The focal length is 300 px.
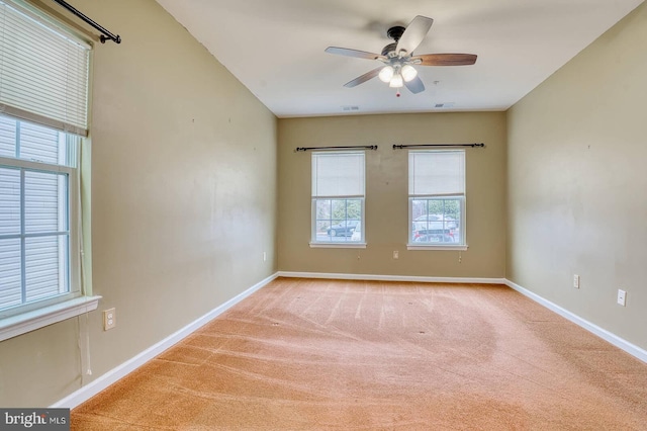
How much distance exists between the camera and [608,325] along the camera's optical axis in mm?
2676

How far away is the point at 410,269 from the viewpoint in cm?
495

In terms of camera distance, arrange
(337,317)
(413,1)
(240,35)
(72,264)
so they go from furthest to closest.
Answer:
1. (337,317)
2. (240,35)
3. (413,1)
4. (72,264)

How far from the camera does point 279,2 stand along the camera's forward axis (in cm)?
233

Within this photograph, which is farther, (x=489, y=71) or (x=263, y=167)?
(x=263, y=167)

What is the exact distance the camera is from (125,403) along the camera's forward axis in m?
1.76

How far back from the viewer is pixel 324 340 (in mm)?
2670

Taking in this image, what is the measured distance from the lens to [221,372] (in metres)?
2.11

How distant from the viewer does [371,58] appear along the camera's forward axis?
252 cm

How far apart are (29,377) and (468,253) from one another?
5.07 metres

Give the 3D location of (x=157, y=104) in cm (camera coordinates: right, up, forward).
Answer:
(-131, 87, 235)

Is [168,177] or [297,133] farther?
[297,133]

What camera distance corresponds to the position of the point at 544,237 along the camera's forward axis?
3725 millimetres

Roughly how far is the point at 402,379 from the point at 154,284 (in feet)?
6.52

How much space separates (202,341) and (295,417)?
1.31m

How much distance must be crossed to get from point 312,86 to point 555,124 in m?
2.93

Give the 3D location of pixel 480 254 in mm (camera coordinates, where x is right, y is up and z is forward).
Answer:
(2535, -628, 4805)

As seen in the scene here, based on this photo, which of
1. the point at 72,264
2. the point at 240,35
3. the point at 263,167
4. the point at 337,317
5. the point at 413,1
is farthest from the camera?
the point at 263,167

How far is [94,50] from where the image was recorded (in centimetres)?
183

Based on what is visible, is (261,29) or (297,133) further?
(297,133)

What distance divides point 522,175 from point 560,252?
1.31 m

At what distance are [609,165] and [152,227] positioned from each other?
393 centimetres

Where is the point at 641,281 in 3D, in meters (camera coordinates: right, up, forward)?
(2.49, -0.52, 2.34)
